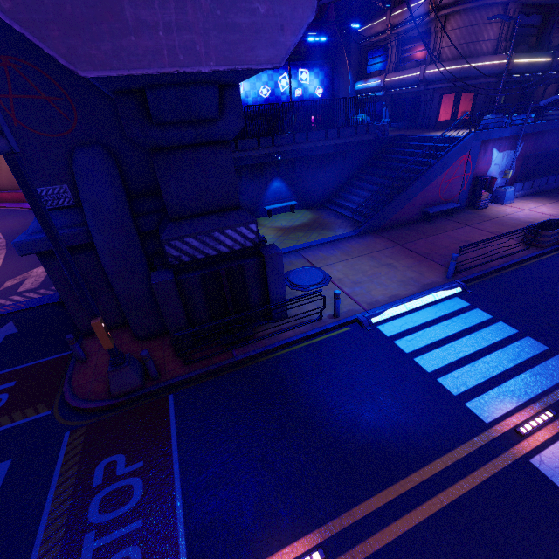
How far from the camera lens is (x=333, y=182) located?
70.3 ft

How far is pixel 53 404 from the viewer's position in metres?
8.06

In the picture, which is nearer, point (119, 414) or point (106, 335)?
point (106, 335)

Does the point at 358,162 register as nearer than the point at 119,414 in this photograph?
No

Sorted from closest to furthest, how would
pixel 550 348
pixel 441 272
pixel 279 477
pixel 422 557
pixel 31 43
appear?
pixel 422 557, pixel 279 477, pixel 31 43, pixel 550 348, pixel 441 272

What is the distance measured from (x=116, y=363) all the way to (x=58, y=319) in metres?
6.34

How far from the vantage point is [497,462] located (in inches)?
231

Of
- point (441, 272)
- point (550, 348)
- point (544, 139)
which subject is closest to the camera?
point (550, 348)

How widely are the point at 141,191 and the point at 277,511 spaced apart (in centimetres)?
959

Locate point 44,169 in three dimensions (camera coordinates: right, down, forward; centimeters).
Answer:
(-686, -321, 818)

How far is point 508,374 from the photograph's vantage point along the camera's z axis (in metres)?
7.68

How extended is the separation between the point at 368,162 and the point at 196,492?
22.7 metres

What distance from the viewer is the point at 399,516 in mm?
5227

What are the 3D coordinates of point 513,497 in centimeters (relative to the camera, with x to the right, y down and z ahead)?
(446, 416, 534)

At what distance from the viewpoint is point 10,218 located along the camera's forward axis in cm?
2783

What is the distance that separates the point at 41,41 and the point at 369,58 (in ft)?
117

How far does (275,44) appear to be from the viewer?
4.71 m

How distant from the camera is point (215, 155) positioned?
25.6 ft

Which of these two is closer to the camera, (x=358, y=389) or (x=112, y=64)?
(x=112, y=64)

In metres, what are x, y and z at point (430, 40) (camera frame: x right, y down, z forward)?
(12.59, -19.96, 23.36)

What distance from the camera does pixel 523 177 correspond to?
767 inches

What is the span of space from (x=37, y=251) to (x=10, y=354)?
4704 millimetres

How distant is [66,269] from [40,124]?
466 centimetres
